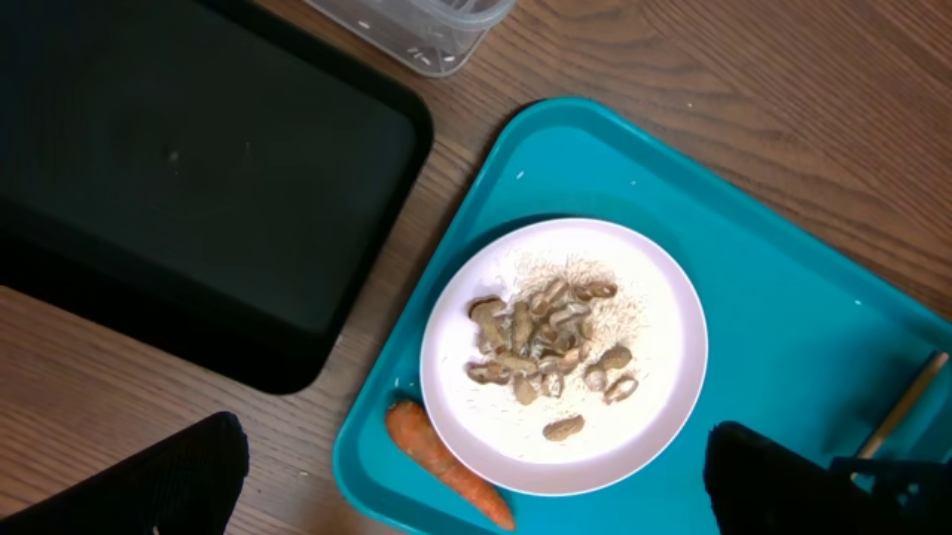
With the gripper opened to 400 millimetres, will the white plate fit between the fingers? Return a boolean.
true
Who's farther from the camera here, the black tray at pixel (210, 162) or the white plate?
I'd go with the white plate.
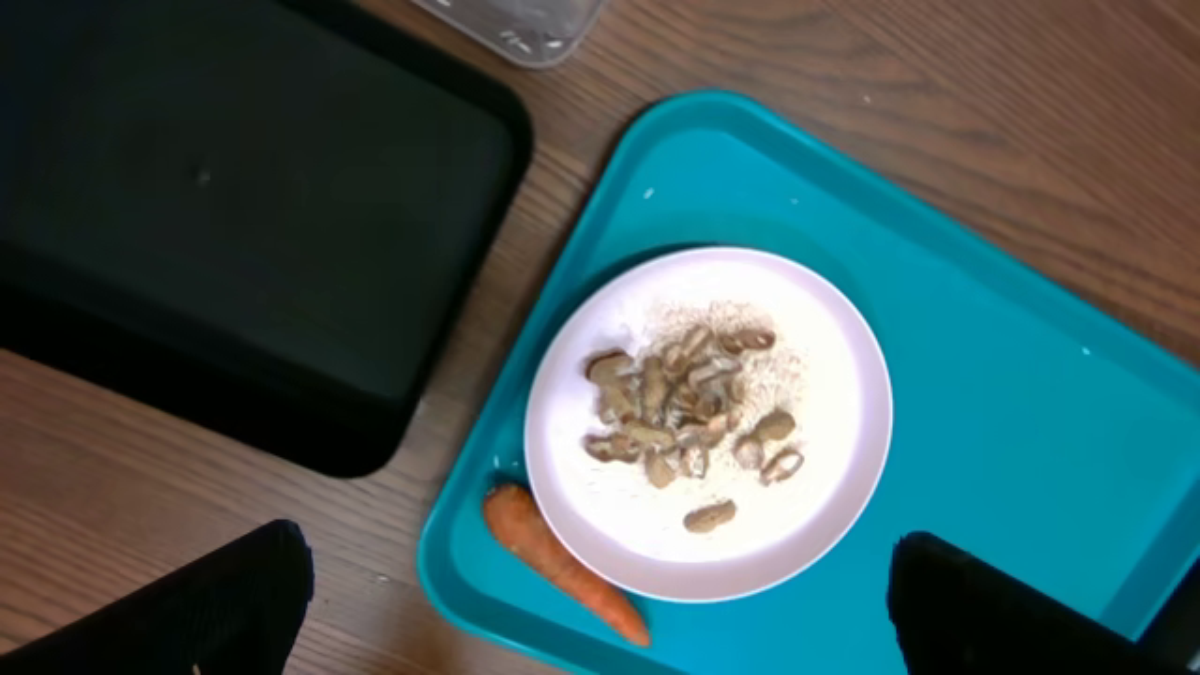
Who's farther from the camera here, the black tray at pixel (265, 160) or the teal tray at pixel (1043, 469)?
I'd go with the teal tray.
